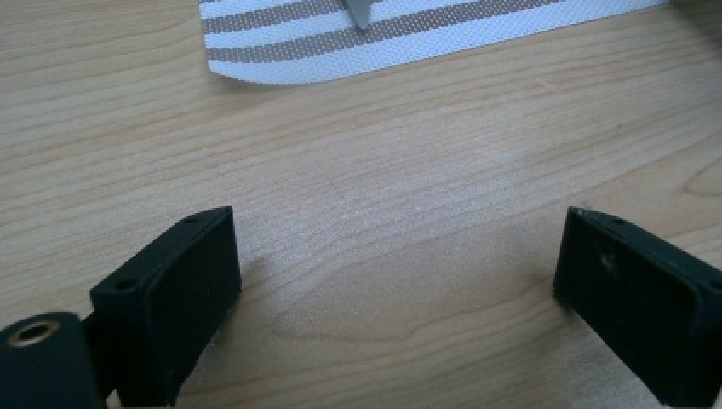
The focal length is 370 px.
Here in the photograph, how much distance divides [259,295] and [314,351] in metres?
0.021

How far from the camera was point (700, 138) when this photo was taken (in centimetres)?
12.3

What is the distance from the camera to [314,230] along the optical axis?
107 millimetres

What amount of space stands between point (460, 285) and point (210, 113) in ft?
0.324

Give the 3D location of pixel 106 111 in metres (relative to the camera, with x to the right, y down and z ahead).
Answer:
(-0.089, -0.033, 0.127)

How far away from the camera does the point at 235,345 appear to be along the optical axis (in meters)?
0.092

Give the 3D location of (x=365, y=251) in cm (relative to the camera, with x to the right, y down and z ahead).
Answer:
(0.1, 1.3, 10.4)

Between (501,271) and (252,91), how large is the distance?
102 mm

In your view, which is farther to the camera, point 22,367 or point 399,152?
point 399,152

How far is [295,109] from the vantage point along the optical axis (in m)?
0.127

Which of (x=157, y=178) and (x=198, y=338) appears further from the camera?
(x=157, y=178)

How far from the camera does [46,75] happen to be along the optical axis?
0.442 ft

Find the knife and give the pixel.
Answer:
(363, 12)

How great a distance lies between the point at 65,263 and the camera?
0.335ft

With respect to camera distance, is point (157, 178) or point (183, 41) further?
point (183, 41)

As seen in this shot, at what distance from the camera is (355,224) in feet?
0.354

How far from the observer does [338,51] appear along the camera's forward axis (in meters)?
0.139

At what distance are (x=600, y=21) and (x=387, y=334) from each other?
0.500 feet
